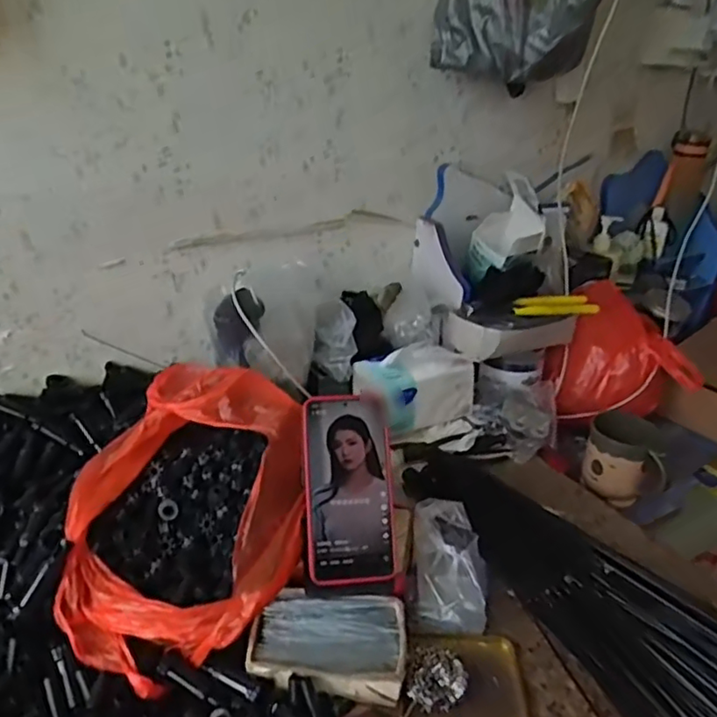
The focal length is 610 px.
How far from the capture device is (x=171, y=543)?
0.562 metres

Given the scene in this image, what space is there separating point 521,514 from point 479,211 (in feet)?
1.762

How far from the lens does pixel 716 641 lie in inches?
20.99

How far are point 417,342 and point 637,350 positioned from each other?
0.329 meters

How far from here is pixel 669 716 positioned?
0.489 m

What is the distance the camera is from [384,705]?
19.51 inches

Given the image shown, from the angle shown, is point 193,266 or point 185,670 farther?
point 193,266

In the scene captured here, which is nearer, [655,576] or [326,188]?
[655,576]

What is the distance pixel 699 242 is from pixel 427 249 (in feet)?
2.454

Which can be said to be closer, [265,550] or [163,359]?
[265,550]

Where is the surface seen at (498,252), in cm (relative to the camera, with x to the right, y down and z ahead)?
(23.3, -17.6, 102.5)

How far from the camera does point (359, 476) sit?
0.561m

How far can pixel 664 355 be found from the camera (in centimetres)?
91.9

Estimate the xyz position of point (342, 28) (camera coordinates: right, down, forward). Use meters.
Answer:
(-0.021, -0.420, 0.783)

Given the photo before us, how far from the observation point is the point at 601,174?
3.762 ft

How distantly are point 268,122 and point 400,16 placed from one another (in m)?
0.226

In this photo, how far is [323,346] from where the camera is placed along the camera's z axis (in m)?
0.839

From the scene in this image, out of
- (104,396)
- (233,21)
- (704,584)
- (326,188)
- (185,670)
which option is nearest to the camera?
(185,670)

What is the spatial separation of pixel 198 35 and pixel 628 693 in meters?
0.784

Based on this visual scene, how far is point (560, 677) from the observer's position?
1.752 feet

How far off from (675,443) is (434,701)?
743mm

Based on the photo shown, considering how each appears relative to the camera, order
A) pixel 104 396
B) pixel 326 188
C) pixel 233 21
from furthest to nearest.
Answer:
pixel 326 188, pixel 104 396, pixel 233 21

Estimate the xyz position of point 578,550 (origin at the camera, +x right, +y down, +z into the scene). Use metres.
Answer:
(0.228, 0.199, 0.636)
